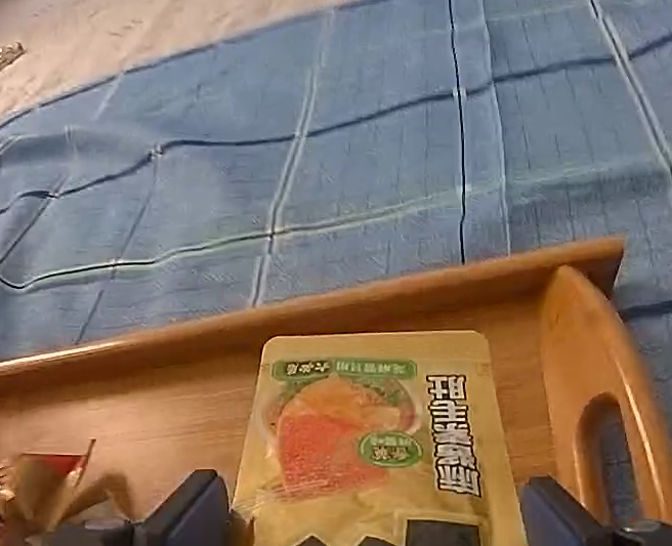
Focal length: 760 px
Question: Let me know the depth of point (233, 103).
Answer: approximately 58.0 cm

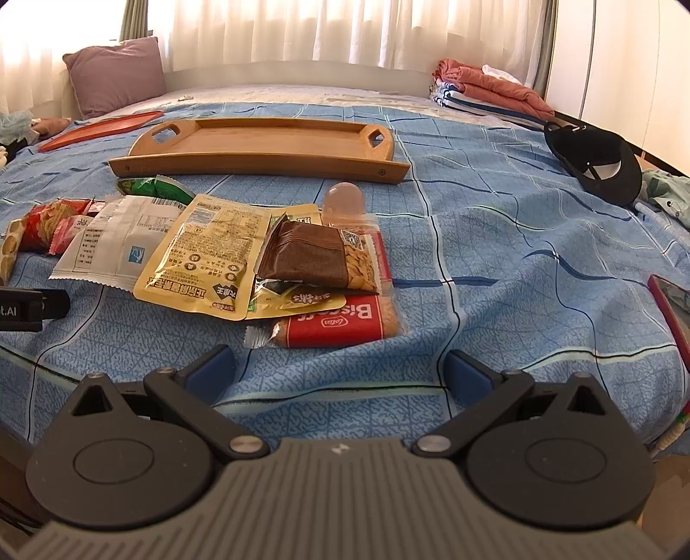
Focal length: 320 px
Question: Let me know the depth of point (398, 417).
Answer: approximately 12.3 cm

